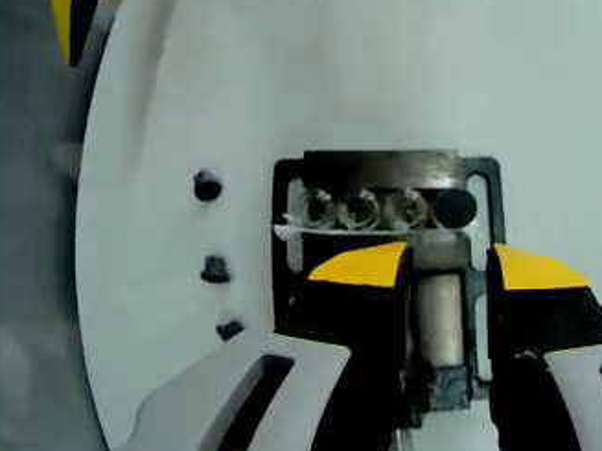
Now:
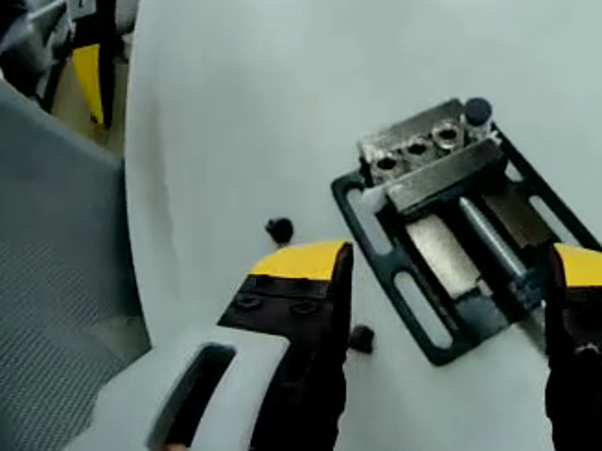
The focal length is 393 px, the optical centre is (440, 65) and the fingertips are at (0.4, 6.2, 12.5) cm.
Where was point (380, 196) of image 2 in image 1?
[295, 237]
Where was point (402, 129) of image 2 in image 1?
[363, 167]
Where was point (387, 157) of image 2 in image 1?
[321, 199]
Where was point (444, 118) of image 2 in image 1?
[423, 176]
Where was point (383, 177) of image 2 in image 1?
[300, 221]
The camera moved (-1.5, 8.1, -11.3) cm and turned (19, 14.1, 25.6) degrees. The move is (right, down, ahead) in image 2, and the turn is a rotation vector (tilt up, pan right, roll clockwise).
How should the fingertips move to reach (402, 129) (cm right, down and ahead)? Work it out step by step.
Same point in image 1: (363, 167)
Lens distortion: small
Corrected for the turn = (363, 167) rotated by (-19, -14.1, -25.6) degrees = (335, 393)
Disparity in y = 393 - 129 = 264 px
Pixels from centre = 393 - 65 = 328 px
Depth = (focal length × move down - pixels from centre × move ahead) / disparity = (393 × 8.1 - 328 × (-11.3)) / 264 = (3183.3 - (-3706.4)) / 264 = 6889.7 / 264 = 26.1 cm
Right of the camera = (x - centre x) × depth / focal length = (402 - 440) × 26.1 / 393 = -2.5 cm
Down from the camera = (y - centre y) × depth / focal length = (129 - 65) × 26.1 / 393 = 4.3 cm
From the fingertips = (right, down, depth) - fingertips = (-2.5, 4.3, 26.1) - (0.4, 6.2, 12.5) = (-2.9, -1.9, 13.6) cm
If I closed now, would that point be between the fingertips? no
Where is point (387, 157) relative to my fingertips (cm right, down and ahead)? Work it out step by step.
Same point in image 1: (321, 199)
Lens distortion: large, but it has little effect on this depth
Corrected for the turn = (321, 199) rotated by (-19, -14.1, -25.6) degrees = (298, 475)
Disparity in y = 475 - 157 = 318 px
Pixels from centre = 475 - 65 = 410 px
Depth = (focal length × move down - pixels from centre × move ahead) / disparity = (393 × 8.1 - 410 × (-11.3)) / 318 = (3183.3 - (-4633)) / 318 = 7816.3 / 318 = 24.6 cm
Right of the camera ≈ -3.4 cm
Down from the camera ≈ 5.9 cm
From the fingertips = (right, down, depth) - fingertips = (-3.4, 5.9, 24.6) - (0.4, 6.2, 12.5) = (-3.8, -0.3, 12.1) cm
If I closed now, would that point be between the fingertips? no
